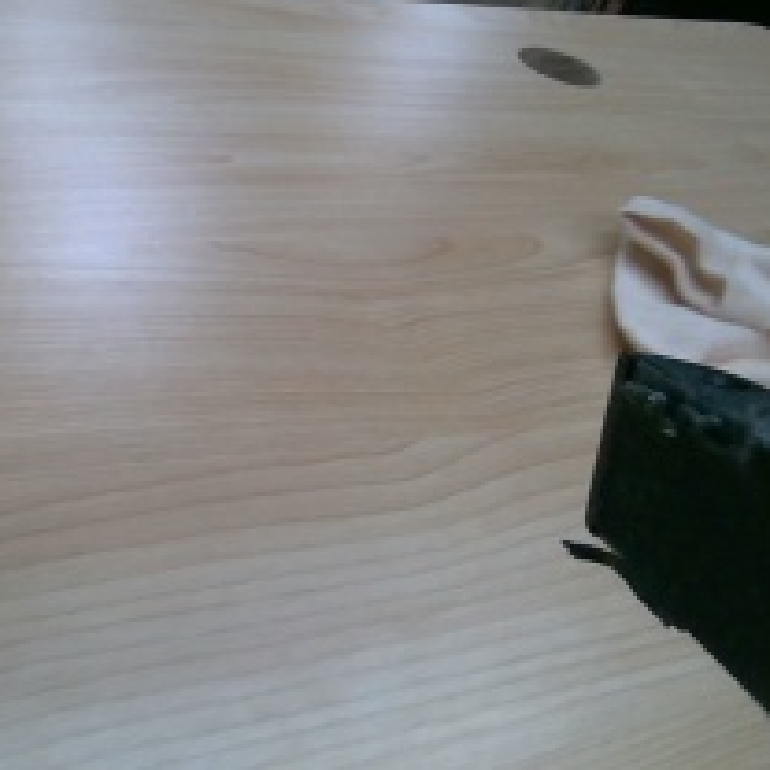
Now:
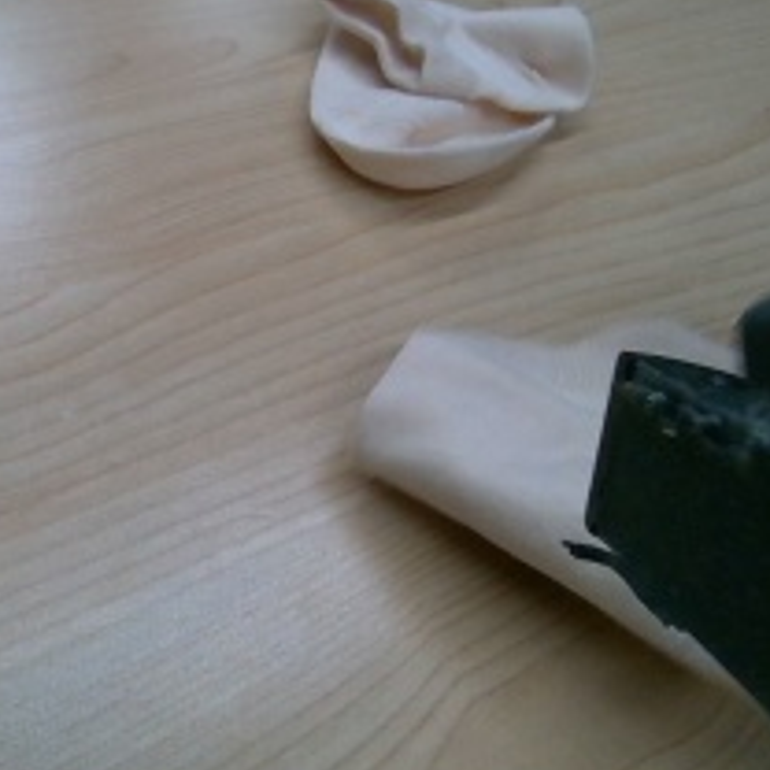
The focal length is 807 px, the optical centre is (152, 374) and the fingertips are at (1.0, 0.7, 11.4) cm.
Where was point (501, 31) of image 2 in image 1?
out of view
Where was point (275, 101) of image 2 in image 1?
[578, 301]
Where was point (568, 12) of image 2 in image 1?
out of view
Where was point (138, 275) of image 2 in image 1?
[484, 438]
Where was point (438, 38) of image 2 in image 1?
[732, 269]
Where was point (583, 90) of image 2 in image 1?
out of view
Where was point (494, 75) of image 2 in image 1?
out of view
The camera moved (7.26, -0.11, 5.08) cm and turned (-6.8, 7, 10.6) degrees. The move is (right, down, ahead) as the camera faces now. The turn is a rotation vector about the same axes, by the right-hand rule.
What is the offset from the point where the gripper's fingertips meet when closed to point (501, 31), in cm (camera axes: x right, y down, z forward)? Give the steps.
Same point in image 1: out of view, so can't triangulate
Depth ≈ 27.2 cm
Right of the camera ≈ 11.9 cm
Down from the camera ≈ -11.7 cm
From the fingertips = (right, down, depth) - fingertips = (11.9, -11.7, 27.2) - (1.0, 0.7, 11.4) = (10.9, -12.4, 15.8) cm
Between the fingers? no
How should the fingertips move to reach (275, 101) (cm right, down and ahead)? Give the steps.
Same point in image 1: (578, 301)
Lens distortion: small
With the camera's turn undone = (578, 301) rotated by (6.8, -7, -10.6) degrees = (439, 143)
Shift in x = 439 - 275 = 164 px
Pixels from centre = 439 - 152 = 287 px
Depth = (focal length · move right - pixels from centre · move ahead) / shift = (807 · 7.26 - 287 · 5.08) / 164 = (5858.82 - 1457.96) / 164 = 4400.86 / 164 = 26.8 cm
Right of the camera = (x - centre x) · depth / focal length = (275 - 152) · 26.8 / 807 = 4.1 cm
Down from the camera = (y - centre y) · depth / focal length = (101 - 374) · 26.8 / 807 = -9.1 cm
From the fingertips = (right, down, depth) - fingertips = (4.1, -9.1, 26.8) - (1.0, 0.7, 11.4) = (3.1, -9.8, 15.4) cm
Between the fingers? no
